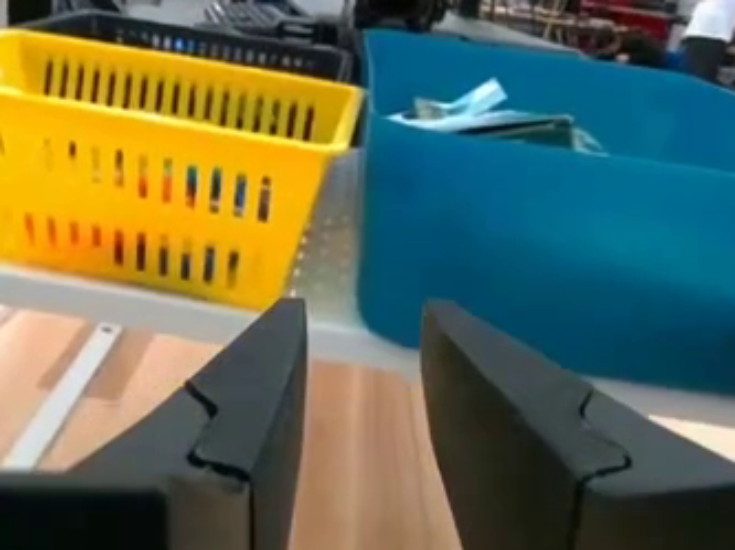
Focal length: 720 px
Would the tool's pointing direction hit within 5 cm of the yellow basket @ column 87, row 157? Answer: no
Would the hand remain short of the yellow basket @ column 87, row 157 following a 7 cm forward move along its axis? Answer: yes
